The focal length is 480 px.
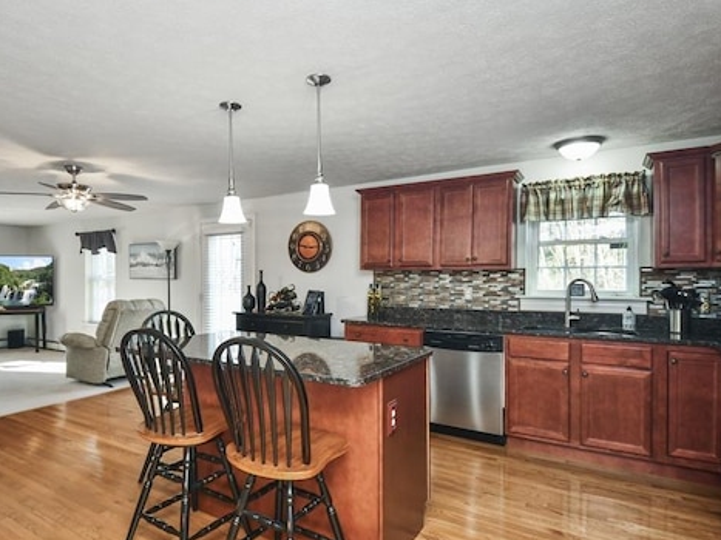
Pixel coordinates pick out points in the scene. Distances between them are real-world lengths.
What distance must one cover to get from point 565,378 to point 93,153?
4043 mm

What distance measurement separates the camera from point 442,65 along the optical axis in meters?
2.36

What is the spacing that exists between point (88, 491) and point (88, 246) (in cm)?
596

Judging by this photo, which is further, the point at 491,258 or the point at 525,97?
the point at 491,258

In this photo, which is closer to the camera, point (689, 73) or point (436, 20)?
point (436, 20)

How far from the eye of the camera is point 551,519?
280cm

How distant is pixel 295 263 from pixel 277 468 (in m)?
3.88

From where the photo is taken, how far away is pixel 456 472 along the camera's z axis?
3.39 meters

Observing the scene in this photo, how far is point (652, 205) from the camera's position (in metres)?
3.89

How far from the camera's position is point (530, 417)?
3759 millimetres

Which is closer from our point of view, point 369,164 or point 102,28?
point 102,28

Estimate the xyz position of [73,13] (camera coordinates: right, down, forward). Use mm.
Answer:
(-1094, -978, 1731)

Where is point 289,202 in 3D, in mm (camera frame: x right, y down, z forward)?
(-874, -811, 5755)

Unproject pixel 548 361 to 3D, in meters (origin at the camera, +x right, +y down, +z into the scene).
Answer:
(1.37, 0.68, 3.70)

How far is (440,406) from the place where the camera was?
4120mm

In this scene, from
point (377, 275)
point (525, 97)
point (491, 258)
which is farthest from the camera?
point (377, 275)

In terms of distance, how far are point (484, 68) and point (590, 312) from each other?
2.51 metres

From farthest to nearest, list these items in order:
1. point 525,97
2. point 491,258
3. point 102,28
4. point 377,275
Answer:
point 377,275 → point 491,258 → point 525,97 → point 102,28

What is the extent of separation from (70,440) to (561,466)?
12.4 feet

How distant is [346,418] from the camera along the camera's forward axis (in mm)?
2255

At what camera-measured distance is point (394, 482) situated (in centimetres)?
230

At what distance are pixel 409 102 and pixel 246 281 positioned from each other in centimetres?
383

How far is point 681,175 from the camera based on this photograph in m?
3.63
